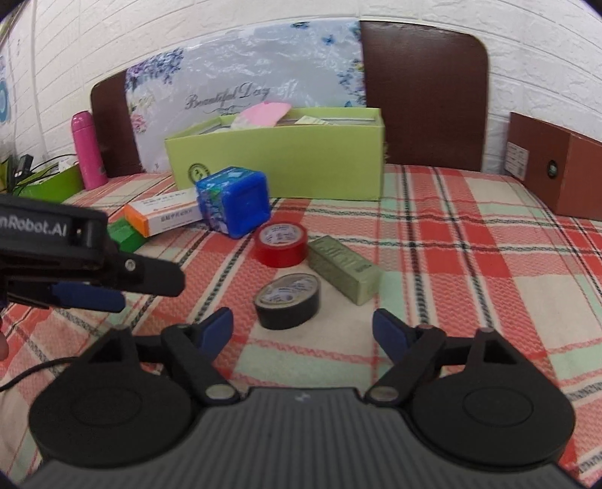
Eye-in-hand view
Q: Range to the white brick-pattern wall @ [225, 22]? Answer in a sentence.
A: Judging by eye, the white brick-pattern wall @ [225, 22] is 374 millimeters from the camera.
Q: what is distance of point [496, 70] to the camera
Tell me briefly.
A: The z-distance from the camera to point [496, 70] is 316 millimeters.
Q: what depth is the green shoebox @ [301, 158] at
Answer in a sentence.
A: Judging by eye, the green shoebox @ [301, 158] is 301 millimeters from the camera.
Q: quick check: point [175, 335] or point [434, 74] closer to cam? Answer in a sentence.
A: Looking at point [175, 335] and point [434, 74], the camera sits closer to point [175, 335].
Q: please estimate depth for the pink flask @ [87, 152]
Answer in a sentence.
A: The distance between the lens and the pink flask @ [87, 152] is 489 millimeters.
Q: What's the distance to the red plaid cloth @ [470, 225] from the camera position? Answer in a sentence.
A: From where the picture was taken, the red plaid cloth @ [470, 225] is about 256 millimeters away.
